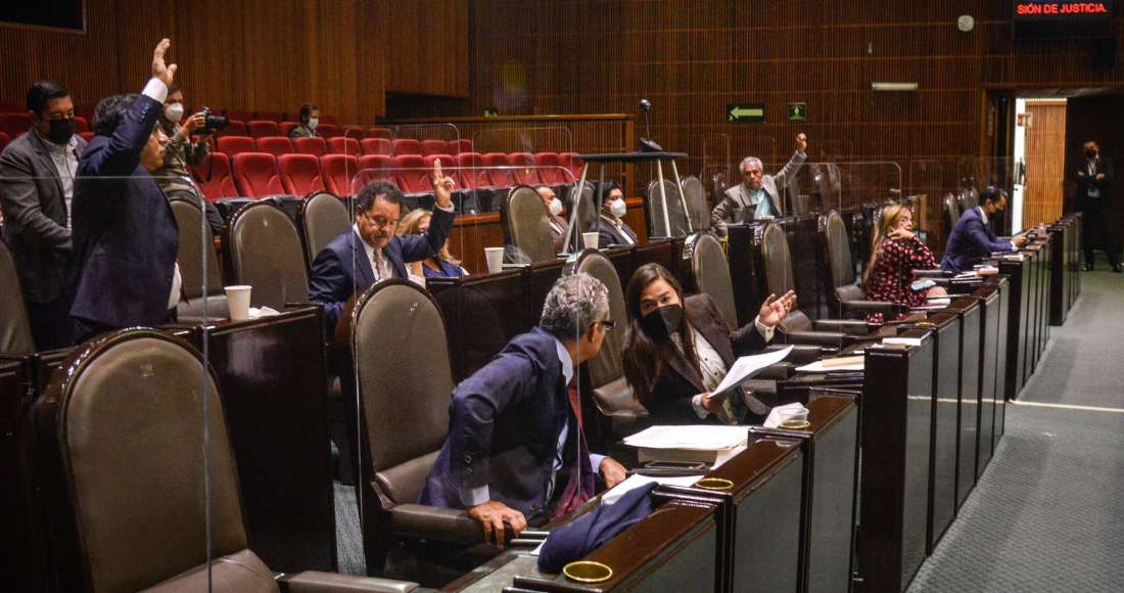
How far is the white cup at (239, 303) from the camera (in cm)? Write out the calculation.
Endpoints: (238, 285), (238, 321)
True size ~ 7.6 cm
Size in the image = 321 - 285 = 36 px
Focal length ~ 1030 px
Depth = focal length * true size / size in the image = 1030 * 7.6 / 36 = 217.4 cm
